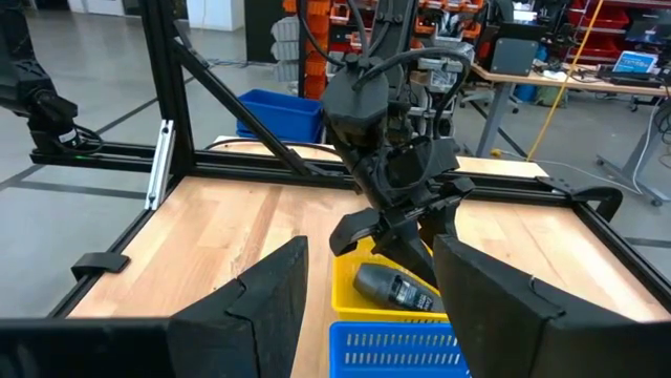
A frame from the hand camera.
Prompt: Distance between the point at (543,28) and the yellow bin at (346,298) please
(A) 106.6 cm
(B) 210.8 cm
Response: B

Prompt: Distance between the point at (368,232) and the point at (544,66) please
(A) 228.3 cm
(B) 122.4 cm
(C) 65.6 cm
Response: A

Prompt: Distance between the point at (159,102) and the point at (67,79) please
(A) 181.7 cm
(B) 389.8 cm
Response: B

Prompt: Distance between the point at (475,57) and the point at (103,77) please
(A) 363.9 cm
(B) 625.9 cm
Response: A

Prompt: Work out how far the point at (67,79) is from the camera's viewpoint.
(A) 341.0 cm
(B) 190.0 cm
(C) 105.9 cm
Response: A

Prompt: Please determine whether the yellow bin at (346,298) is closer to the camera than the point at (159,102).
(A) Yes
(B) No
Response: A

